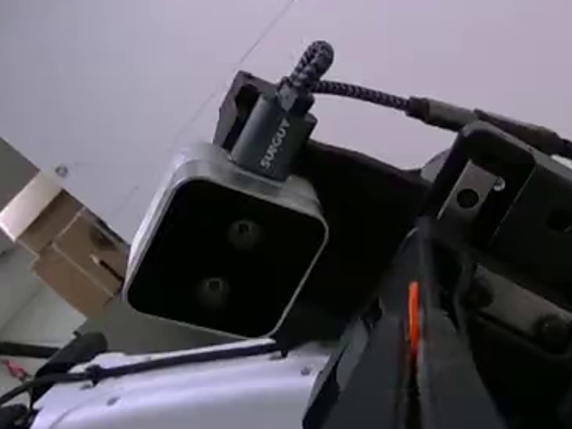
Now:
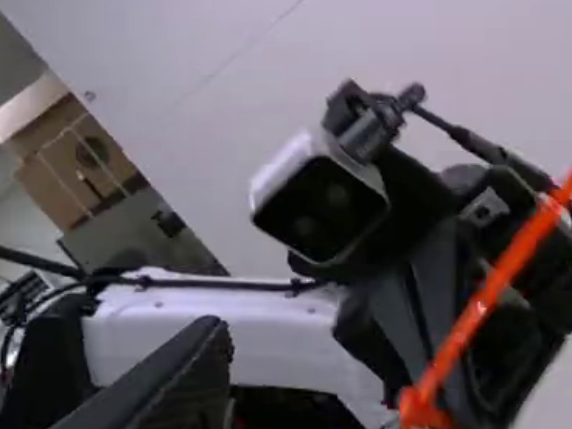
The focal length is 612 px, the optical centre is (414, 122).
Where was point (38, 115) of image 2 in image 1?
[45, 206]
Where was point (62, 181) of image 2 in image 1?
[82, 267]
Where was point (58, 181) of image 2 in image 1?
[77, 268]
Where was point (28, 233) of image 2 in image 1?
[64, 327]
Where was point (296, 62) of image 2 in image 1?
hidden
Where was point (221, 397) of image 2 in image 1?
on the gripper
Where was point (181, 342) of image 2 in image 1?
on the gripper
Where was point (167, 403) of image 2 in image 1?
on the gripper
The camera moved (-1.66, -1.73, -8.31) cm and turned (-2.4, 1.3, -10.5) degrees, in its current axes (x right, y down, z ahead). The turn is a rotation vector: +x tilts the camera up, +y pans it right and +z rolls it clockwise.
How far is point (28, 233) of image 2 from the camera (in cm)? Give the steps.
Match in image 1: (64, 327)
Lens distortion: small
With the camera's turn undone = (64, 327) rotated by (2.4, -1.3, 10.5) degrees = (20, 233)
Disparity in x = 20 - 28 = -8 px, too small to triangulate
Depth by eye ≈ 403.9 cm
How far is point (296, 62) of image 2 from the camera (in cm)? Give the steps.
Match in image 1: hidden, so can't triangulate
Depth by eye ≈ 85.3 cm
